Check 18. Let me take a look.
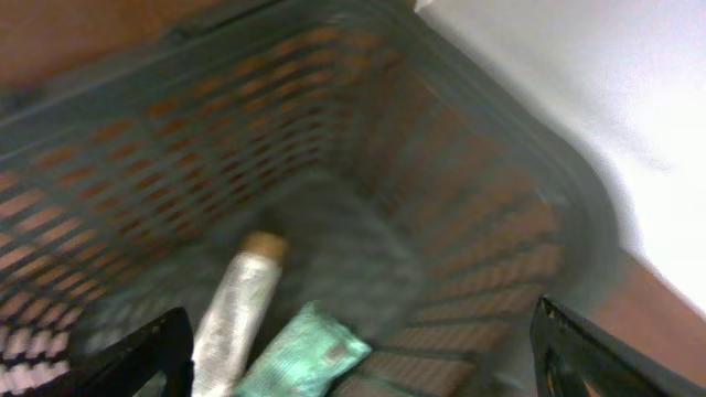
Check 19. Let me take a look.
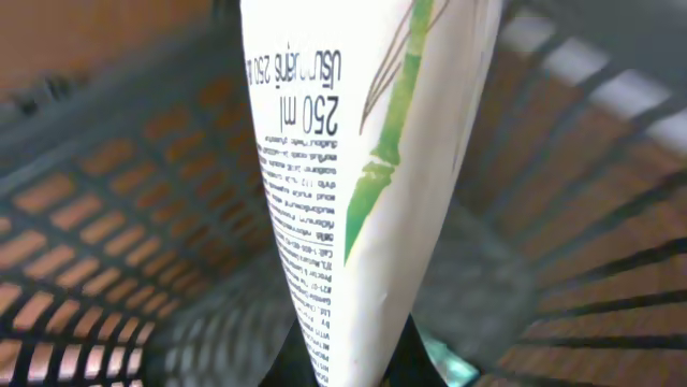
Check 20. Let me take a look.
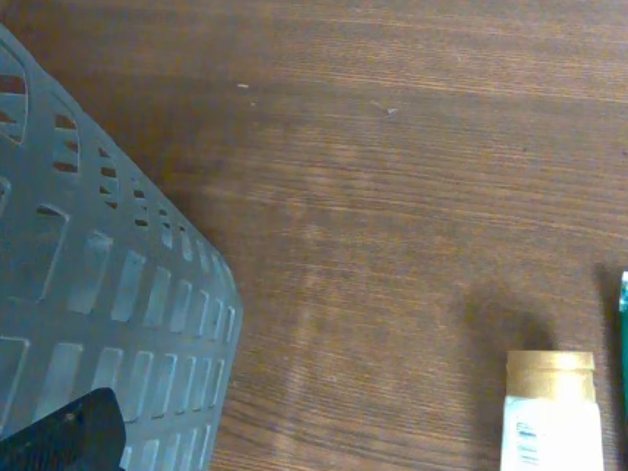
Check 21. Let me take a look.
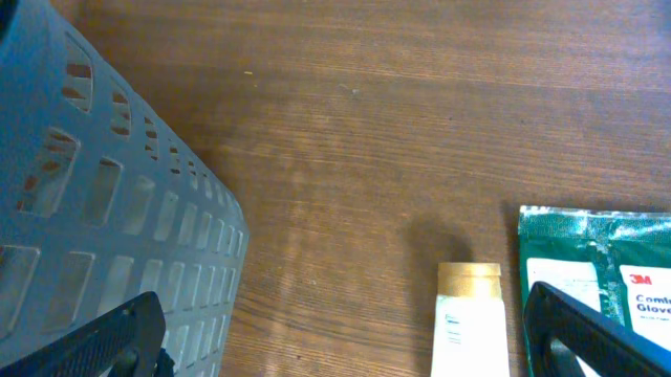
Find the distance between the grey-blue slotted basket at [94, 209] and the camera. ~13 cm
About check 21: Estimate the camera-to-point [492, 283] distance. ~25 cm
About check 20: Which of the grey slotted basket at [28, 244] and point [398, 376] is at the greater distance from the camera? point [398, 376]
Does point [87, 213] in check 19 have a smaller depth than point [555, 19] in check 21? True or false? true
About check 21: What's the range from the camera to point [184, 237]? ~20 cm
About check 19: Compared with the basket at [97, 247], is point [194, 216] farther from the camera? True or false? true
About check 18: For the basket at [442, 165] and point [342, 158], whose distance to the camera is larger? point [342, 158]
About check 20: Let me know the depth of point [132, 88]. ~44 cm
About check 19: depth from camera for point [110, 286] ~27 cm
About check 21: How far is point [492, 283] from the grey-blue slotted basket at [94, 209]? ~25 cm
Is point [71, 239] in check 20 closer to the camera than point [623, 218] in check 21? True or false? true
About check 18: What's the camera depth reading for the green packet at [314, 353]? ~35 cm
